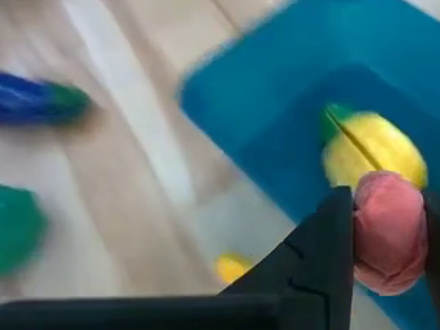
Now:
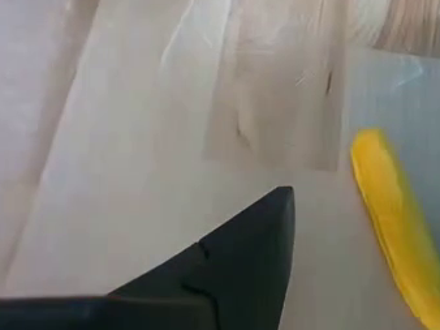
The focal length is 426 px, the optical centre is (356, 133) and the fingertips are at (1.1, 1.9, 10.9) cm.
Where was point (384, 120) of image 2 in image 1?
[229, 241]
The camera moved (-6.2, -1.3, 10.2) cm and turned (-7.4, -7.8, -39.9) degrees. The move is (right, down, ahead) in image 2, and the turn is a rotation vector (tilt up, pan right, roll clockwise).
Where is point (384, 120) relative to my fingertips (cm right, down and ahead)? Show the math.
Same point in image 1: (229, 241)
Lens distortion: small
With the camera's turn undone = (229, 241) rotated by (7.4, 7.8, 39.9) degrees = (267, 103)
Parallax in x = 267 − 384 = -117 px
Pixels from centre = 267 − 356 = -89 px
Depth = (focal length × move right − pixels from centre × move ahead) ÷ parallax = (426 × (-6.2) − (-89) × 10.2) ÷ (-117) = (-2641.2 − (-907.8)) ÷ (-117) = -1733.4 ÷ (-117) = 14.8 cm
Right of the camera = (x − centre x) × depth ÷ focal length = (384 − 356) × 14.8 ÷ 426 = 1.0 cm
Down from the camera = (y − centre y) × depth ÷ focal length = (120 − 133) × 14.8 ÷ 426 = -0.5 cm
Offset = (right, down, depth) − fingertips = (1.0, -0.5, 14.8) − (1.1, 1.9, 10.9) = (-0.1, -2.4, 3.9) cm
Between the fingers? no
